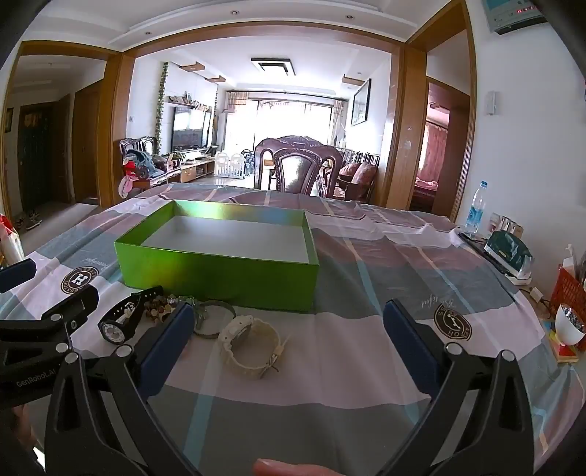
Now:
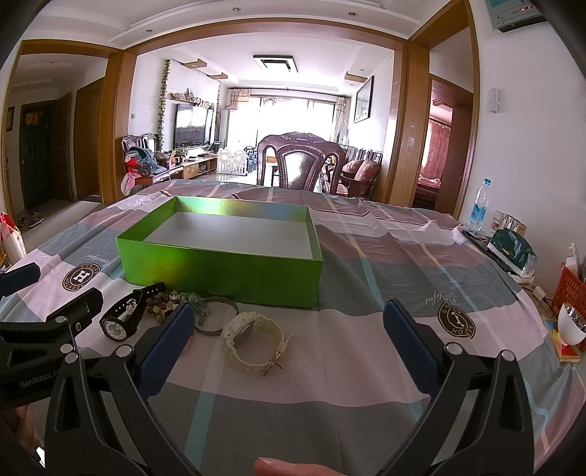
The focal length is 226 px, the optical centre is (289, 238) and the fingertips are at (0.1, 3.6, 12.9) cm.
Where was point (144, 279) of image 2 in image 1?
[142, 283]
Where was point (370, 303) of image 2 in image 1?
[366, 307]
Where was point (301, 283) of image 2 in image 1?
[297, 287]
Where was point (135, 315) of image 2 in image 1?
[133, 318]
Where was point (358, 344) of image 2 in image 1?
[353, 346]
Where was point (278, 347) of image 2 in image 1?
[274, 350]
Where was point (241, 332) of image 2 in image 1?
[238, 335]
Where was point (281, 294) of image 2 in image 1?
[278, 298]
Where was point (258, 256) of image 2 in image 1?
[255, 260]
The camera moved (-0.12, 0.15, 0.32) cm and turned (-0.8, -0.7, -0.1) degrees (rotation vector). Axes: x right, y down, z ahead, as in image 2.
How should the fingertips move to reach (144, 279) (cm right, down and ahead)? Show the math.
Same point in image 1: (142, 283)
Lens distortion: too large to triangulate
Depth ≈ 26.7 cm
Right of the camera ≈ -20.4 cm
Down from the camera ≈ 5.8 cm
Offset = (right, down, depth) − fingertips = (-20.4, 5.8, 26.7) − (0.1, 3.6, 12.9) = (-20.5, 2.2, 13.8) cm
Is that point where the fingertips would close? no
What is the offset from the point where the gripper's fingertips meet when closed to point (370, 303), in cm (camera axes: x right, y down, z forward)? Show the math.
Same point in image 1: (366, 307)
Lens distortion: small
Without the rotation = (366, 307) rotated by (0.8, 0.7, 0.1) degrees = (369, 304)
Shift in x = 369 − 370 = -1 px, too small to triangulate
Depth ≈ 29.9 cm
Right of the camera ≈ 11.6 cm
Down from the camera ≈ 9.4 cm
Offset = (right, down, depth) − fingertips = (11.6, 9.4, 29.9) − (0.1, 3.6, 12.9) = (11.5, 5.8, 17.0) cm
Is that point where the fingertips would close? no
